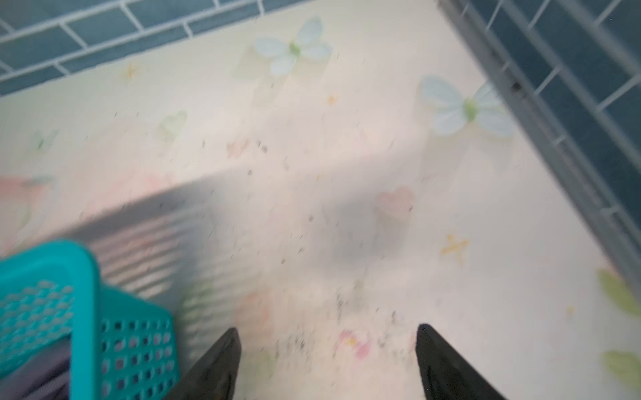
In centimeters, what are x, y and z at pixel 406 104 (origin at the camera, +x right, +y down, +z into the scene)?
(10.5, -11.7, 28.0)

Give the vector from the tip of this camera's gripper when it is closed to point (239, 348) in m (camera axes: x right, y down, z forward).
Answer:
(-0.035, 0.005, -0.001)

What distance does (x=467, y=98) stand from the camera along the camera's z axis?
27.4 cm

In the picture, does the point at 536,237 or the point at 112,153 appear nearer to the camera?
the point at 536,237

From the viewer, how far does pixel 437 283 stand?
8.20 inches

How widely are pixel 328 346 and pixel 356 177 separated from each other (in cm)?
15.9

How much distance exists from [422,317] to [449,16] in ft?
1.261

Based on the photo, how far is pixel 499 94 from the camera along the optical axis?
27.2 cm

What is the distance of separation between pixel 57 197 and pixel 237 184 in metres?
0.239

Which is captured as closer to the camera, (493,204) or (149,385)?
(149,385)

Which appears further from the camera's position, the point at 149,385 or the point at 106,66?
the point at 106,66

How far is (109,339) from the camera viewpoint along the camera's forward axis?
0.137 m

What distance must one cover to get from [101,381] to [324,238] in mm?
174

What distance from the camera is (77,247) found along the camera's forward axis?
137 millimetres

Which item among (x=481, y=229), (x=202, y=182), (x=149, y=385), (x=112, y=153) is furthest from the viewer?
(x=112, y=153)

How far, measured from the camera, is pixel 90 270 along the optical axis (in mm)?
130

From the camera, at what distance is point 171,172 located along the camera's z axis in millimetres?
281

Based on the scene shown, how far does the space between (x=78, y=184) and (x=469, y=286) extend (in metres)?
0.466

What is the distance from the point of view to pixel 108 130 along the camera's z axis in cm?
31.8

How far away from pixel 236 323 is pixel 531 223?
29.9cm

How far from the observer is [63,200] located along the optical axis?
284mm

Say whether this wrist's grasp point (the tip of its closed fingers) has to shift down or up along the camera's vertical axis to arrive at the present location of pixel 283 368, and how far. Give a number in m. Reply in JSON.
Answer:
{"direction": "down", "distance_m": 0.083}

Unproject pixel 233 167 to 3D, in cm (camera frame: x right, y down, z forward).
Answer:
(-10.8, -4.3, 27.4)

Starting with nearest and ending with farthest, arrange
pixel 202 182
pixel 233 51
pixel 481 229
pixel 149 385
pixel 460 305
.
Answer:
1. pixel 149 385
2. pixel 460 305
3. pixel 481 229
4. pixel 202 182
5. pixel 233 51

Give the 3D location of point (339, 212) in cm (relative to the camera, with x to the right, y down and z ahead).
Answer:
(1.8, 0.7, 24.0)

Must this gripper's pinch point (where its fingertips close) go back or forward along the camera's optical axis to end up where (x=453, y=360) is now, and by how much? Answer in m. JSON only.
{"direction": "back", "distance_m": 0.023}

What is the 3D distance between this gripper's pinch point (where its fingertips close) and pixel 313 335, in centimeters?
12.4
